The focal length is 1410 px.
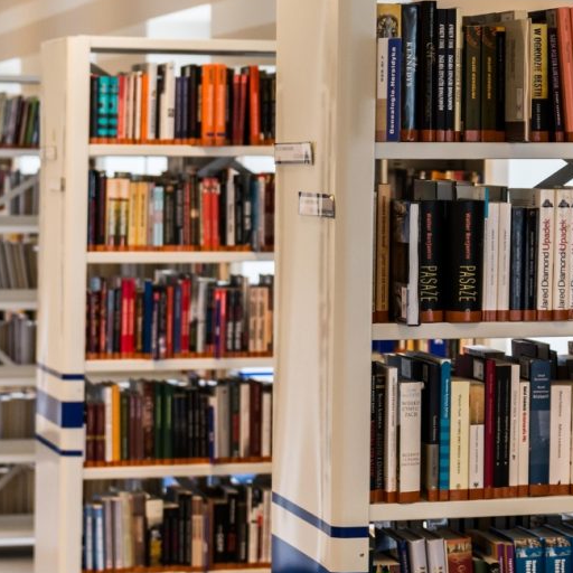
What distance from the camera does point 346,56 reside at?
9.29 feet

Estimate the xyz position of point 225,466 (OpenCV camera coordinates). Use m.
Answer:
(-0.21, 0.63, 4.91)

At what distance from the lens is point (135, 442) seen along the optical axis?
193 inches

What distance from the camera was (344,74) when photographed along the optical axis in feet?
9.30

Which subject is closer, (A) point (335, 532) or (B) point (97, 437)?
(A) point (335, 532)

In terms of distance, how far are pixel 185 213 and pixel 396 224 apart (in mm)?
2063

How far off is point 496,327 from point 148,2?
554 cm

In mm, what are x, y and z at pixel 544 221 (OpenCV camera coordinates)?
(547, -139, 2976)

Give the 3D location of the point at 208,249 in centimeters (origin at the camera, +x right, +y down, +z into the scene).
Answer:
(-27, -13, 490)

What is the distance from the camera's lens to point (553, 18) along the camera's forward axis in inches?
117

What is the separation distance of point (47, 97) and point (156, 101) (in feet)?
1.44

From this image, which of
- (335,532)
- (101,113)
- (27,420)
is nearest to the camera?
(335,532)

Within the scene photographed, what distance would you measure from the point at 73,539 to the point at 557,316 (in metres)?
2.36

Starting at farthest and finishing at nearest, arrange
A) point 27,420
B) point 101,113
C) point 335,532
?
point 27,420 → point 101,113 → point 335,532

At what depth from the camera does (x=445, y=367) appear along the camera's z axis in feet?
9.59

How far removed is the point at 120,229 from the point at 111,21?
4.30m

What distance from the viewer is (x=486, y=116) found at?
2981mm

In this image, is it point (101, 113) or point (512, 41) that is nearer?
point (512, 41)

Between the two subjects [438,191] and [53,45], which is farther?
[53,45]

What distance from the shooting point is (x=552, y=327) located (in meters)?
3.02

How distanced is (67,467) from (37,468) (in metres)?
0.48

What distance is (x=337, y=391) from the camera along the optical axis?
2888 millimetres

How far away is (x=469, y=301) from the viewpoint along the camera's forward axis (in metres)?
2.96
